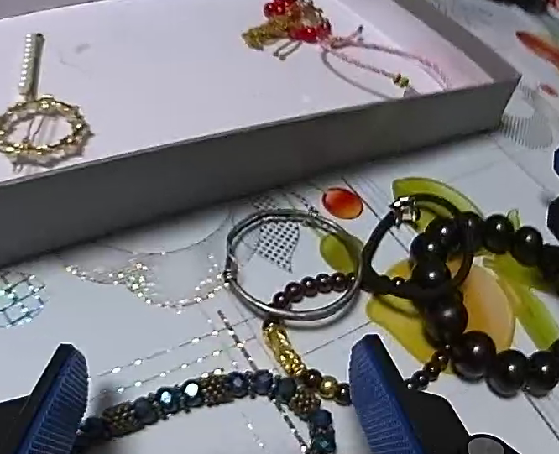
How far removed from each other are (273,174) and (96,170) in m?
0.071

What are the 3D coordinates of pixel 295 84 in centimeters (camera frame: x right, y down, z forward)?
(0.9, -7.2, 25.7)

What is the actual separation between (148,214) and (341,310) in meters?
0.072

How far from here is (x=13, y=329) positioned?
0.138 m

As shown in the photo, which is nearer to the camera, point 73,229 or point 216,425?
point 216,425

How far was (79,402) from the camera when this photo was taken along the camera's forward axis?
107 millimetres

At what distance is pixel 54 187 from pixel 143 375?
0.060m

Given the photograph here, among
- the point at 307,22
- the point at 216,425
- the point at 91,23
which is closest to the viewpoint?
the point at 216,425

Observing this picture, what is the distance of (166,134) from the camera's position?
209mm

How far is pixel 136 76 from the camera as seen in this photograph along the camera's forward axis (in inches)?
9.23

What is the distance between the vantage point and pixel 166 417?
0.431ft

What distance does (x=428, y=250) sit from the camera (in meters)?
0.178

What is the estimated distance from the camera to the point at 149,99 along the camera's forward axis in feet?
0.735

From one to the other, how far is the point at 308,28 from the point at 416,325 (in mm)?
194

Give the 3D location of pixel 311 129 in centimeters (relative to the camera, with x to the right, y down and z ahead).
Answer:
(1.2, -3.5, 18.2)

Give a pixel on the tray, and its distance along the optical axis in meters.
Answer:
(188,171), 0.164 meters

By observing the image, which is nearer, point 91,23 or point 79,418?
point 79,418

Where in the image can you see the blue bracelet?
(205, 448)

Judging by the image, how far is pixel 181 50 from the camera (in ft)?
0.851
